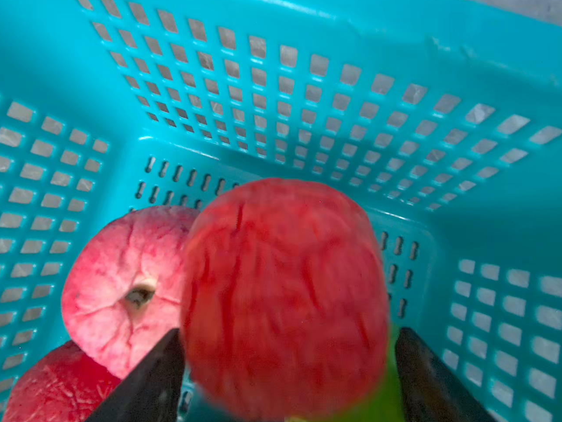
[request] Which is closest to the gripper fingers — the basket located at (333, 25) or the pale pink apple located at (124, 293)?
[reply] The pale pink apple
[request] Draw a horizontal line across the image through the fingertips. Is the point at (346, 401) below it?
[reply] Yes
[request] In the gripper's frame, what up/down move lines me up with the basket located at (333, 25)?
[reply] Up: 87 mm
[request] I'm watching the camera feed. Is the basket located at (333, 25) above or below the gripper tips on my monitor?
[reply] Above
